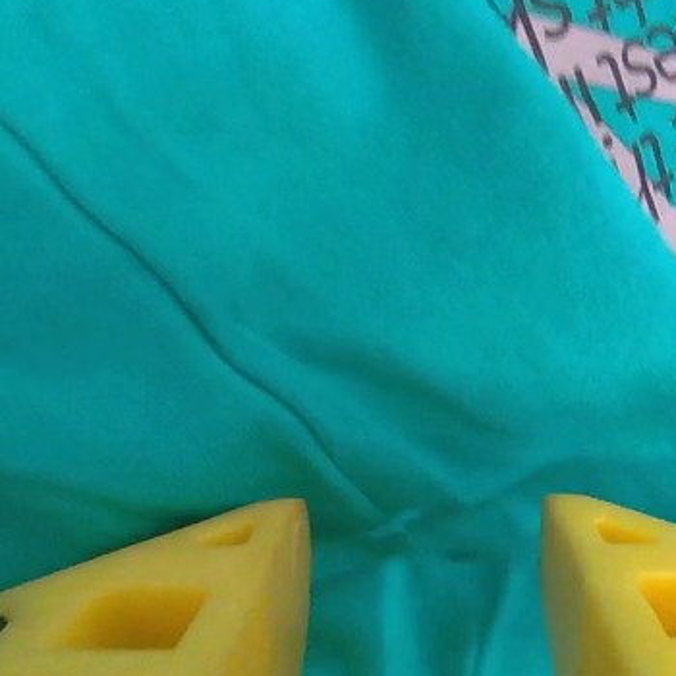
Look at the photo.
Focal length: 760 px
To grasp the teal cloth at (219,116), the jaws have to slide left.
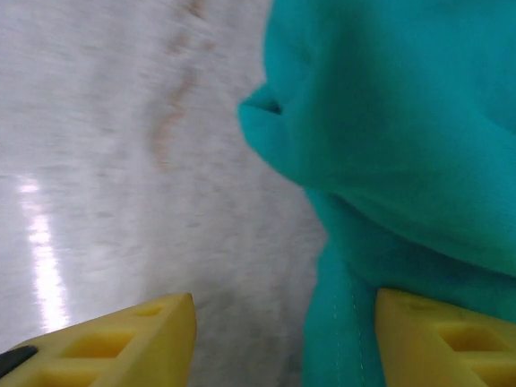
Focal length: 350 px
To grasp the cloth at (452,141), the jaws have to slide right.
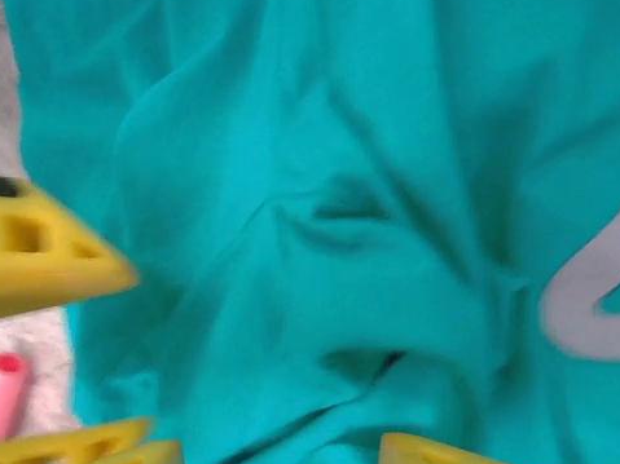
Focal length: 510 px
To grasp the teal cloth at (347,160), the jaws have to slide right.
